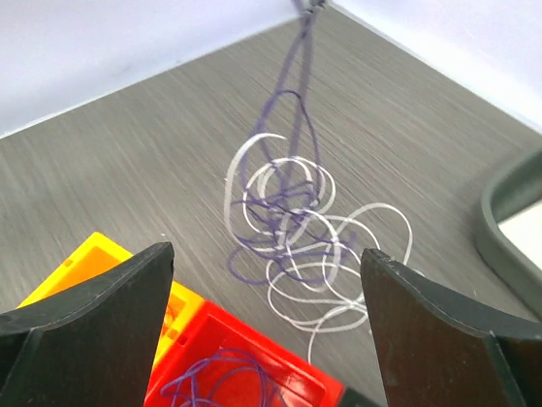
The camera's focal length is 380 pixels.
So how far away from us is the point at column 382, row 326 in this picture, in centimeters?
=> Maybe 12.1 centimeters.
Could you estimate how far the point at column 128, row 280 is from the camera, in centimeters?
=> It's roughly 10.5 centimeters from the lens.
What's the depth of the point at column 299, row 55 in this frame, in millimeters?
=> It's 622 millimeters away.
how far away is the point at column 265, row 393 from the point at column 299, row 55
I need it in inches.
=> Around 20.0 inches, point to point.
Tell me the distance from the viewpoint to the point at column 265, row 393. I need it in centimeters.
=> 31.5 centimeters, roughly.
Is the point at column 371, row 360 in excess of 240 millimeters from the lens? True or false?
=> true
